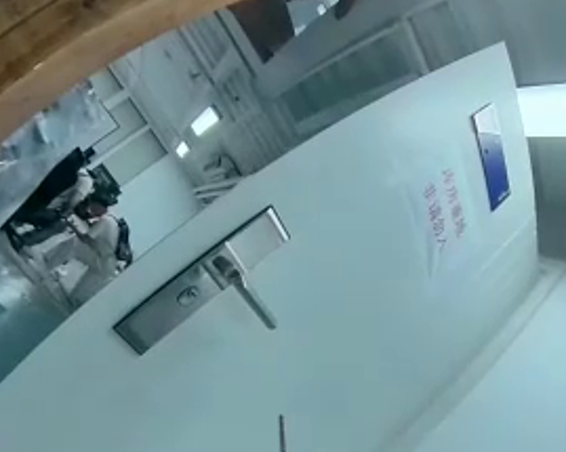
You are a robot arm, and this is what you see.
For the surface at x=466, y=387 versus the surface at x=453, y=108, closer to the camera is the surface at x=453, y=108.
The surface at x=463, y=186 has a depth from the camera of 79.0 centimetres.
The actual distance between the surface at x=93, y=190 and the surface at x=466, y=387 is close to 419.4 centimetres.
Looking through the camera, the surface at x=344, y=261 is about 64.9 centimetres away.
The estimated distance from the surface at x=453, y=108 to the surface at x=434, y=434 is 92.7 centimetres.
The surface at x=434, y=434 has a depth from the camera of 78.3 centimetres.
